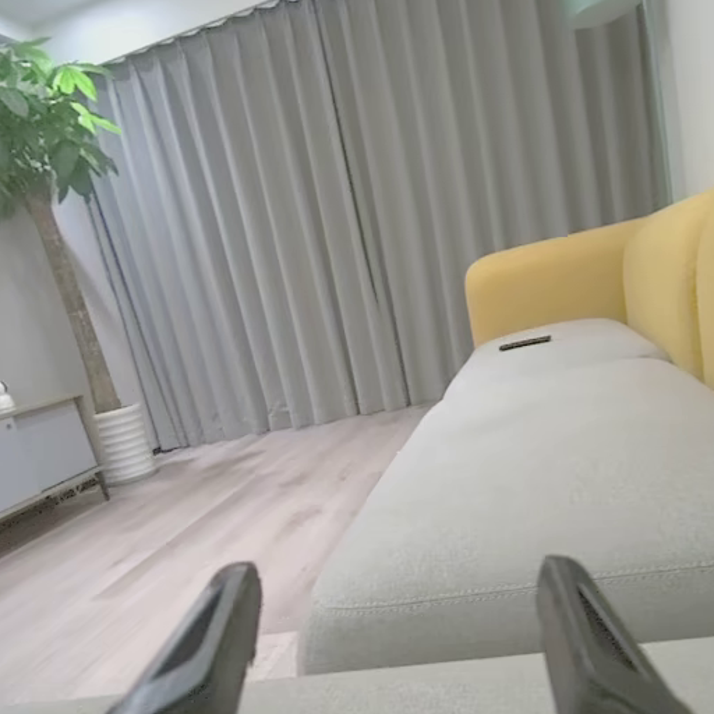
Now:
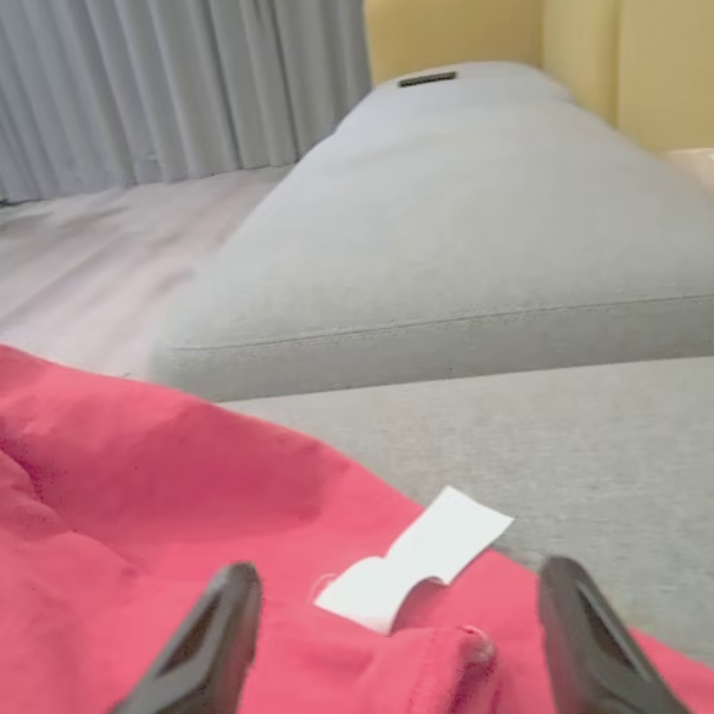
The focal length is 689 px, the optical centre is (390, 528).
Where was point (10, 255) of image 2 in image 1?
[162, 496]
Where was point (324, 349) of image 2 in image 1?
[460, 608]
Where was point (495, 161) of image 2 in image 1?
[597, 425]
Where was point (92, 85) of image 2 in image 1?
[237, 356]
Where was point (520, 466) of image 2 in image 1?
out of view
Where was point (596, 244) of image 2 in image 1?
[701, 509]
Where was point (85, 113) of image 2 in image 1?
[230, 377]
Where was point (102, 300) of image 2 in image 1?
[240, 535]
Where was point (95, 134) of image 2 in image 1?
[237, 393]
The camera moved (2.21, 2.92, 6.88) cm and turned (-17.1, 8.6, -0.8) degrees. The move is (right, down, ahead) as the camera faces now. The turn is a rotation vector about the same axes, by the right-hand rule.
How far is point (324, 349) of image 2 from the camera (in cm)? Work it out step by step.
Same point in image 1: (460, 608)
Lens distortion: small
Without the rotation = (460, 608) rotated by (17.1, -8.6, 0.8) degrees = (356, 401)
Shift in y = 401 − 349 = 52 px
Pixels from centre = 401 − 528 = -127 px
Depth = (focal length × move down − pixels from centre × move ahead) ÷ shift = (689 × 2.92 − (-127) × 6.88) ÷ 52 = (2011.88 − (-873.76)) ÷ 52 = 2885.64 ÷ 52 = 55.5 cm
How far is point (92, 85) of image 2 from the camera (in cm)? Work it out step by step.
Same point in image 1: (237, 356)
Lens distortion: too large to triangulate
Depth ≈ 324.3 cm
